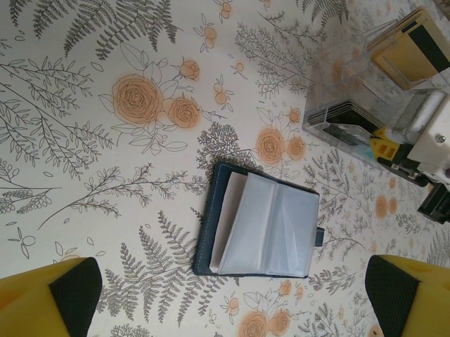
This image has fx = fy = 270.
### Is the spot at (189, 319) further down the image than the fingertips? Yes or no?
yes

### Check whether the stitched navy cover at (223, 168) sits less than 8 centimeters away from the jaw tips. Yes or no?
no

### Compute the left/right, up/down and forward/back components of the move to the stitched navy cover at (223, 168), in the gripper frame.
left by 0.6 centimeters, down by 3.9 centimeters and forward by 16.0 centimeters

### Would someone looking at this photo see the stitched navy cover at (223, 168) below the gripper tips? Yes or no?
no

